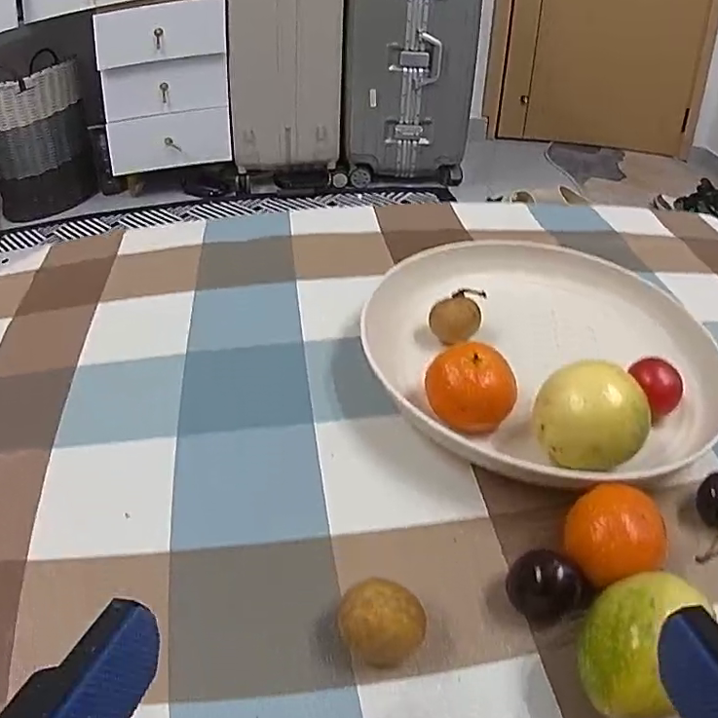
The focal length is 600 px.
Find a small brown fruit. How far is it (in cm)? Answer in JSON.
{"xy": [382, 621], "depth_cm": 21.7}
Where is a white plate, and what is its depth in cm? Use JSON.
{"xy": [555, 308], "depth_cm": 42.2}
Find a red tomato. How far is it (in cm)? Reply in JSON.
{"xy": [658, 379], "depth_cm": 32.5}
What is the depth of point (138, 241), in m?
0.476
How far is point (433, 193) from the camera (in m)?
1.880
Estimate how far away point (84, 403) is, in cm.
32.9
